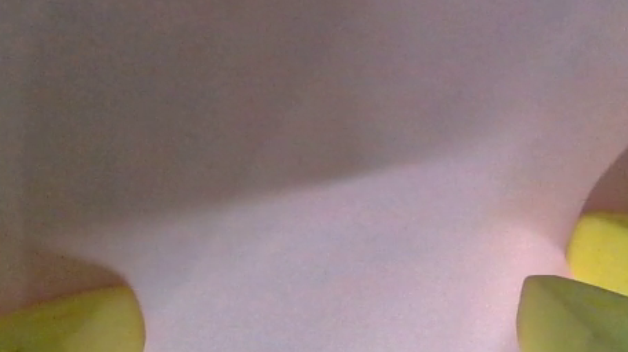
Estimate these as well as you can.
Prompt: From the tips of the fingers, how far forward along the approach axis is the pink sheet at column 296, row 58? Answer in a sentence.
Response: The approach depth from the fingertips to the pink sheet at column 296, row 58 is about 0.020 metres.

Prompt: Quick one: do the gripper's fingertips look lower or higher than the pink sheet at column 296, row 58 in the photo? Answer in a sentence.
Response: The gripper's fingertips are lower in the photo.

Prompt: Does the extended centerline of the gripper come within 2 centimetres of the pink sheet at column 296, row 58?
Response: No

